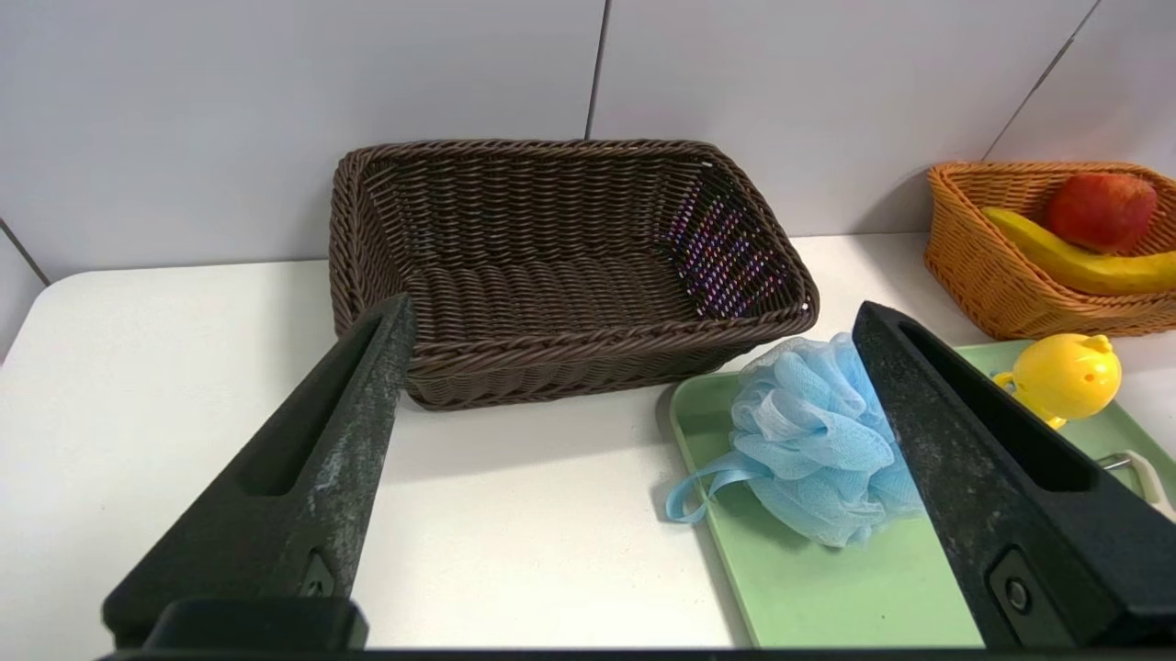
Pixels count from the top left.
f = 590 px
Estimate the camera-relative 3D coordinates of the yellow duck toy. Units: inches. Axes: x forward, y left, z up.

[13.9, -11.3, -1.0]

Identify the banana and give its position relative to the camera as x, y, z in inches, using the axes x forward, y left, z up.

[21.5, -18.7, 2.2]

